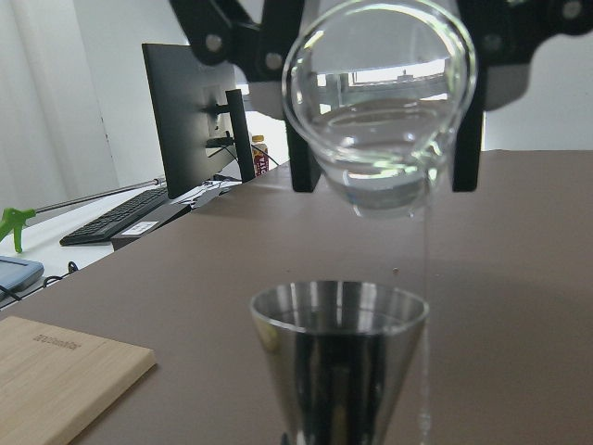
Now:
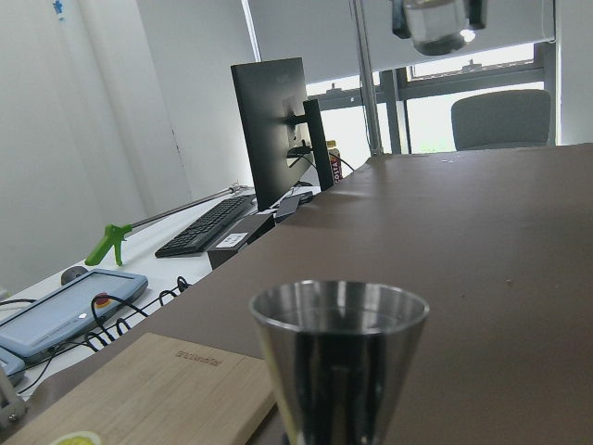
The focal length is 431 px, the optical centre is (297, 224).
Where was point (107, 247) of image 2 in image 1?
[5, 231]
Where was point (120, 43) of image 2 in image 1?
[49, 21]
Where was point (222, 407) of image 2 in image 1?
[66, 392]
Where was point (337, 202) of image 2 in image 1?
[254, 194]
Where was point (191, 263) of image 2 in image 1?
[95, 252]
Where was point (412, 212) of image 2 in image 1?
[323, 206]
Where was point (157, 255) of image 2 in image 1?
[62, 243]
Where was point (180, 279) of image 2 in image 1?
[71, 264]
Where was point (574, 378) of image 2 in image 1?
[432, 361]
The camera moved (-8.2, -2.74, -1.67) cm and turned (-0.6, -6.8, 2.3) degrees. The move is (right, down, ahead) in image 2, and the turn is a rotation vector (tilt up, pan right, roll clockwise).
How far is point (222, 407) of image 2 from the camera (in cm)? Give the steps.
Same point in image 1: (66, 392)
Lens distortion: small
Without the rotation = (66, 392) rotated by (0.6, 6.8, -2.3) degrees = (135, 386)
Disparity in x = 135 - 222 = -87 px
Pixels from centre = 135 - 297 = -162 px
Depth = (focal length × move right - pixels from centre × move ahead) / disparity = (431 × (-8.2) - (-162) × (-1.67)) / (-87) = (-3534.2 - 270.54) / (-87) = -3804.74 / (-87) = 43.7 cm
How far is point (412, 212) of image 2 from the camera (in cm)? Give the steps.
Same point in image 1: (323, 206)
Lens distortion: small
Without the rotation = (323, 206) rotated by (0.6, 6.8, -2.3) degrees = (374, 199)
Disparity in x = 374 - 412 = -38 px
Pixels from centre = 374 - 297 = 77 px
Depth = (focal length × move right - pixels from centre × move ahead) / disparity = (431 × (-8.2) - 77 × (-1.67)) / (-38) = (-3534.2 - (-128.59)) / (-38) = -3405.61 / (-38) = 89.6 cm
